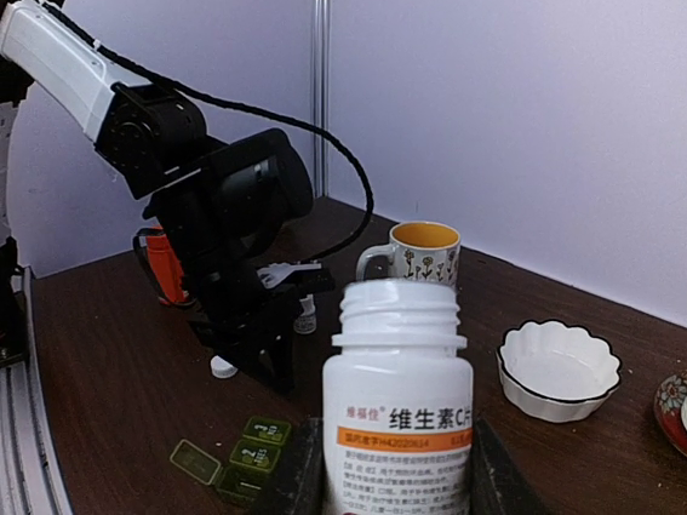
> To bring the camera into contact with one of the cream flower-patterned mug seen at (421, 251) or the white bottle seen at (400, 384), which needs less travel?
The white bottle
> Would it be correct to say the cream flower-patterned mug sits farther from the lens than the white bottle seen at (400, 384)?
Yes
